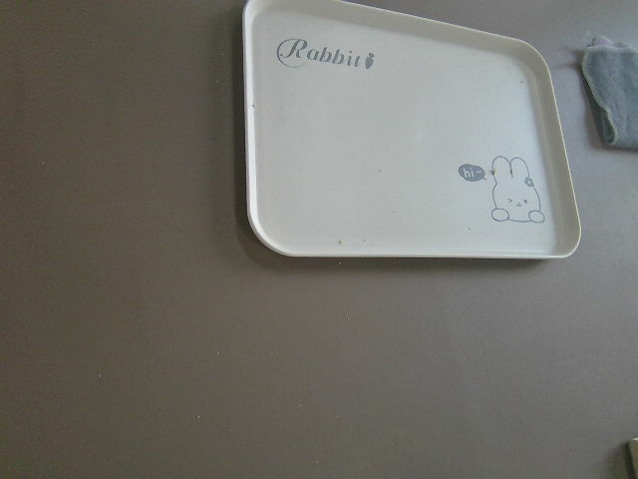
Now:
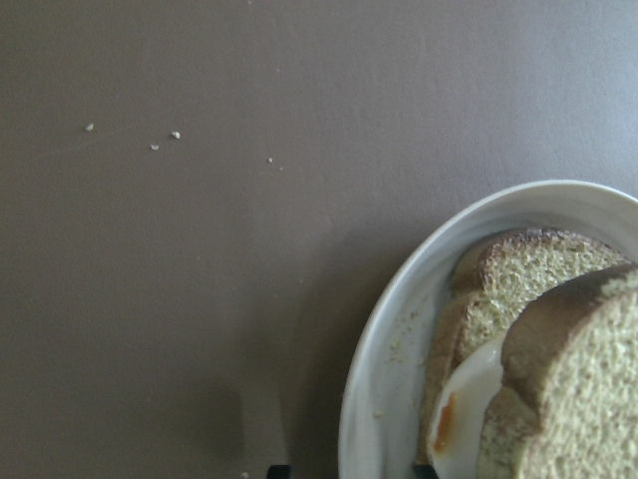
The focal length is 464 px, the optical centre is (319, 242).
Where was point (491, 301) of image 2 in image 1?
out of view
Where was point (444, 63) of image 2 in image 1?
[429, 455]
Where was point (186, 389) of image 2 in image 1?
out of view
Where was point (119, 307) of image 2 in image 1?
out of view
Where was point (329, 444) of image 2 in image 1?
out of view
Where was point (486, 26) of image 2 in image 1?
[450, 419]
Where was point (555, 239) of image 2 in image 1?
out of view
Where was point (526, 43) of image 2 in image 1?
[476, 419]
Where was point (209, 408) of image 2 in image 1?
out of view
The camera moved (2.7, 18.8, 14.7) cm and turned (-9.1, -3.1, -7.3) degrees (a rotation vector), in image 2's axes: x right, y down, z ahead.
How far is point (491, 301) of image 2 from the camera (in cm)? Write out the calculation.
Match in image 1: out of view, so can't triangulate
Depth by eye ~ 17.5 cm
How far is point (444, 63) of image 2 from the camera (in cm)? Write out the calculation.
Match in image 1: (429, 455)
Lens distortion: small
Corrected for the turn = (429, 455) rotated by (9.1, 3.1, 7.3) degrees = (426, 386)
Disparity in y = 386 - 63 = 323 px
Pixels from centre = 386 - 242 = 144 px
Depth = (focal length * move down - pixels from centre * move ahead) / disparity = (464 * 18.8 - 144 * 14.7) / 323 = (8723.2 - 2116.8) / 323 = 6606.4 / 323 = 20.5 cm
